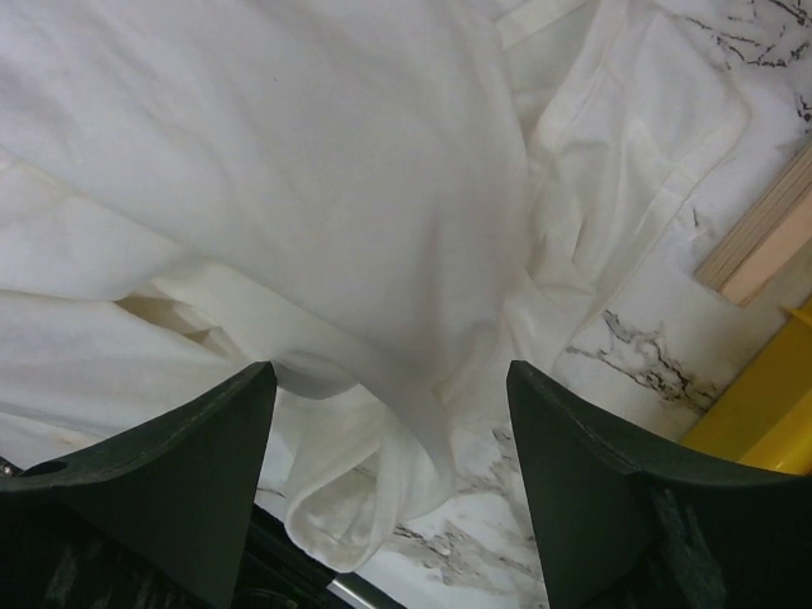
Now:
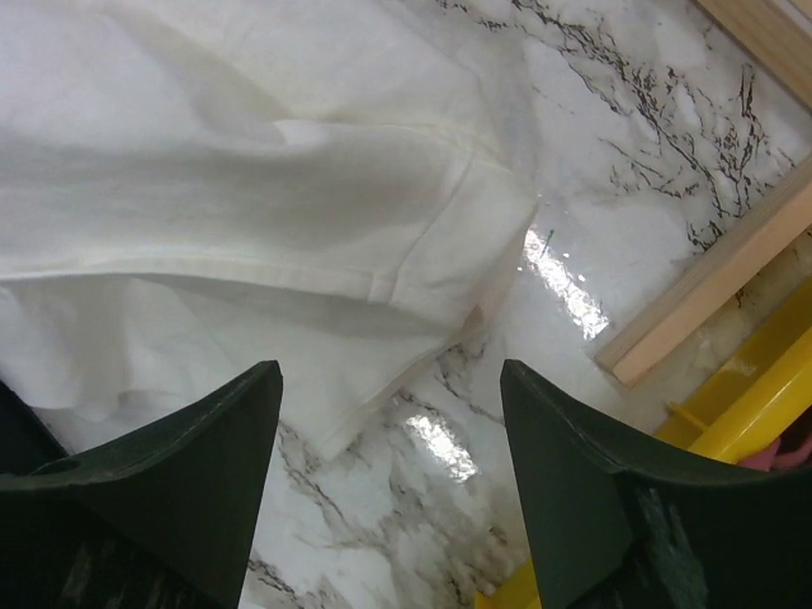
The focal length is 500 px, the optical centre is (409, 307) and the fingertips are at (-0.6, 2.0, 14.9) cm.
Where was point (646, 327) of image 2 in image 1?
[755, 236]
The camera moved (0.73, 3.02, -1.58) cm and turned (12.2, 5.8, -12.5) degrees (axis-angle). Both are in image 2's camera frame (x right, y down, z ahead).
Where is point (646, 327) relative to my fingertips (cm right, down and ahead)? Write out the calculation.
Same point in image 1: (755, 236)
Lens distortion: small
Corrected for the turn = (755, 236) rotated by (-12.2, -5.8, 12.5) degrees = (683, 410)
Shift in y = 410 - 327 = 83 px
Pixels from centre = 410 - 307 = 103 px
Depth = (focal length * move down - pixels from centre * move ahead) / shift = (500 * 3.02 - 103 * (-1.58)) / 83 = (1510 - (-162.74)) / 83 = 1672.74 / 83 = 20.2 cm
Right of the camera = (x - centre x) * depth / focal length = (646 - 409) * 20.2 / 500 = 9.6 cm
Down from the camera = (y - centre y) * depth / focal length = (327 - 307) * 20.2 / 500 = 0.8 cm
Offset = (right, down, depth) - fingertips = (9.6, 0.8, 20.2) - (-0.6, 2.0, 14.9) = (10.2, -1.2, 5.3) cm
Between the fingers? no
